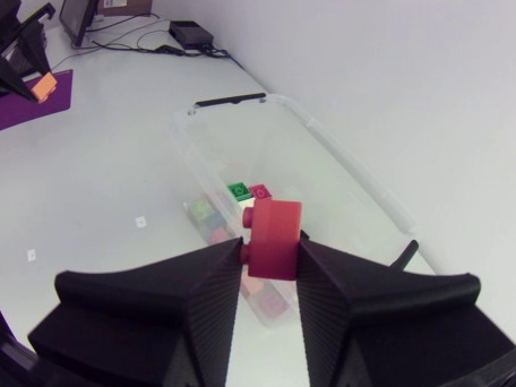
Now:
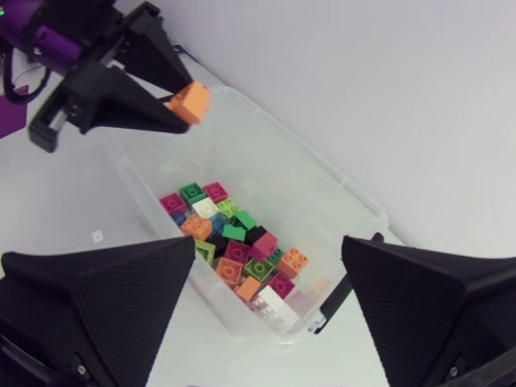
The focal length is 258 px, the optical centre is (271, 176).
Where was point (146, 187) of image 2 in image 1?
[216, 177]
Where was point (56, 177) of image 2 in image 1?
[100, 160]
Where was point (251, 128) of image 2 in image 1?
[303, 138]
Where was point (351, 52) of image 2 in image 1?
[393, 76]
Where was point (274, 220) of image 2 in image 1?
[313, 225]
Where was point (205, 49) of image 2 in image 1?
[251, 56]
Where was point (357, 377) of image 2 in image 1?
hidden
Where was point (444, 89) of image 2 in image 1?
[475, 120]
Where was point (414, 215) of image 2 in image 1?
[436, 235]
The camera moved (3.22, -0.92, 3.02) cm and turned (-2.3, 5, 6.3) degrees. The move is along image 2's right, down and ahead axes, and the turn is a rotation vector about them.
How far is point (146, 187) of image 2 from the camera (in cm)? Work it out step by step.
Match in image 1: (216, 177)
Lens distortion: too large to triangulate
Depth by eye: about 19.4 cm
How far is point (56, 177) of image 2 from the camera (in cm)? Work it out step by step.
Match in image 1: (100, 160)
Lens distortion: too large to triangulate
Depth by eye: about 34.4 cm
